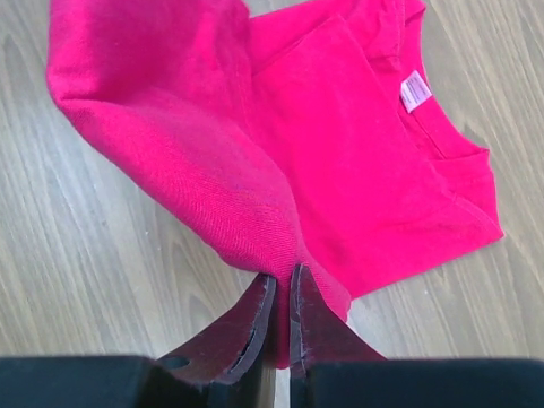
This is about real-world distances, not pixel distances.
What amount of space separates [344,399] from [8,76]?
428 mm

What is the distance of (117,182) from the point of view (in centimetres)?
37.6

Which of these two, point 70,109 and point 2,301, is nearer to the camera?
point 70,109

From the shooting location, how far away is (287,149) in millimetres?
379

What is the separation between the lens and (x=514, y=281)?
39.0 cm

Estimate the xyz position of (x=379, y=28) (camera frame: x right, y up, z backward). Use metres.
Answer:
(0.093, 0.151, -0.382)

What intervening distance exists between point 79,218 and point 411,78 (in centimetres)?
29.6

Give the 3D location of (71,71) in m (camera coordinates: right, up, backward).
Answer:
(-0.068, 0.045, -0.158)

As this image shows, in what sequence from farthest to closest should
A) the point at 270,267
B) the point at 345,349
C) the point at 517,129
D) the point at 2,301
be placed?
1. the point at 517,129
2. the point at 2,301
3. the point at 270,267
4. the point at 345,349

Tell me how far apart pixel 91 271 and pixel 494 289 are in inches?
13.68

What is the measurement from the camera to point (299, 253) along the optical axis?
147 mm

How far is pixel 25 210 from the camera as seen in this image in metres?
0.368

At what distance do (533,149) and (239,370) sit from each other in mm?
428

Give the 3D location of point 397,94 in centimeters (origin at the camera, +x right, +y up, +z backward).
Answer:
(11.0, 9.6, -38.7)

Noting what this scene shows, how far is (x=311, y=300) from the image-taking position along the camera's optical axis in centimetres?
10.9

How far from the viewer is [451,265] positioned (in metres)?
0.387

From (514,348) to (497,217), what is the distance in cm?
12.0

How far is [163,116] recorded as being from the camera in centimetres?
16.2

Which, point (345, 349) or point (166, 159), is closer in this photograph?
point (345, 349)

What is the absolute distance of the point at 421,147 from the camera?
39.1 centimetres

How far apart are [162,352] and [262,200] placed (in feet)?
0.860

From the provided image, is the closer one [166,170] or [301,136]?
[166,170]

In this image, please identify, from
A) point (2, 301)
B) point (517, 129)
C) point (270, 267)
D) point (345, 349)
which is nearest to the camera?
point (345, 349)
